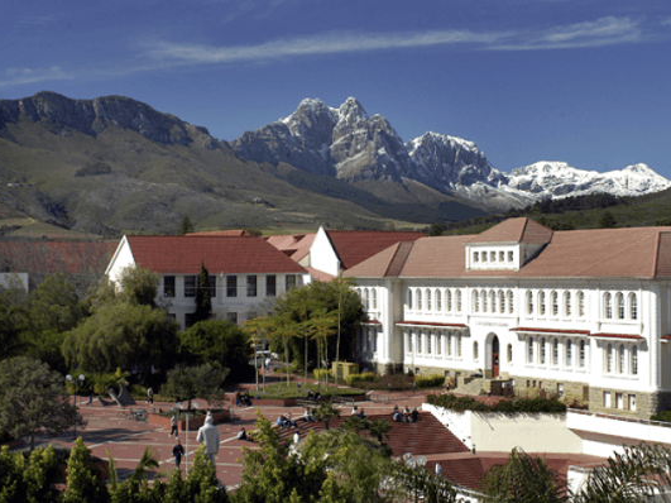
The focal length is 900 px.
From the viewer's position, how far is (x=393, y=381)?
70.0m

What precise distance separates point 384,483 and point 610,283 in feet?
103

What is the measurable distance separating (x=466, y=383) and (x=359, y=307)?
1491 centimetres

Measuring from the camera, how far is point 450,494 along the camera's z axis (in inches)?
1172

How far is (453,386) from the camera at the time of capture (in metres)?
66.7

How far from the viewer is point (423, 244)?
77152 mm

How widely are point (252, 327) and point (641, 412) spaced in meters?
28.7

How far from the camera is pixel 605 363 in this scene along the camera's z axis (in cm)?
5725

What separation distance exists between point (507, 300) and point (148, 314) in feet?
88.5

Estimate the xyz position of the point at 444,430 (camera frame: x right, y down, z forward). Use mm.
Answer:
(6855, 11280, 57087)

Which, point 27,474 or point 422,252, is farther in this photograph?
point 422,252

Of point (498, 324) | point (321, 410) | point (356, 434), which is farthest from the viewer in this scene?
point (498, 324)

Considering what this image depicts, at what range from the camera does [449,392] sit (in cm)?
6318

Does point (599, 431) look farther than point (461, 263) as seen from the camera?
No

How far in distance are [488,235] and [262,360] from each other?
2015 centimetres

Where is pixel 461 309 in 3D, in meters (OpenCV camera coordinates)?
(9.64, 4.39, 69.03)

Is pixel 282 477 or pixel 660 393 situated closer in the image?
pixel 282 477

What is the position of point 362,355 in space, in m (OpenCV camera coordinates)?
(2.25, 8.82, 76.57)

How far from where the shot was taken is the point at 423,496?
2954 centimetres

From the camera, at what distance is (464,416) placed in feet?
185

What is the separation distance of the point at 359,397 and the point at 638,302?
20232 mm

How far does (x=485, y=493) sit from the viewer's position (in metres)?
28.7

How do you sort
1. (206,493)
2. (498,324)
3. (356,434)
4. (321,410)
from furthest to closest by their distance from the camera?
(498,324)
(321,410)
(356,434)
(206,493)
